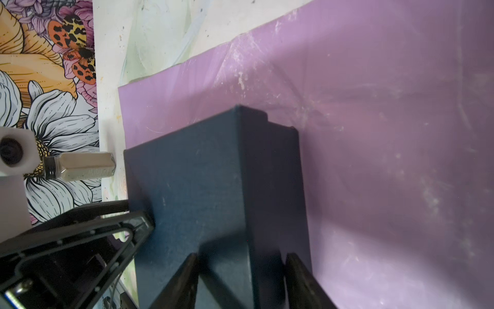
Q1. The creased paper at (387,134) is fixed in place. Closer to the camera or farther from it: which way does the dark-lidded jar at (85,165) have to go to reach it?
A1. closer

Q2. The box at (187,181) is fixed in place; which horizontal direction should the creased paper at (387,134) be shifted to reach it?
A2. left

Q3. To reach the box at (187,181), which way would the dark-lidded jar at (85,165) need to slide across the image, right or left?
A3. right

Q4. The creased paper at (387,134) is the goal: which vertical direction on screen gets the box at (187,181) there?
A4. up

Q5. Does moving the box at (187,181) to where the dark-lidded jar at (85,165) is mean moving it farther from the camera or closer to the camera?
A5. farther

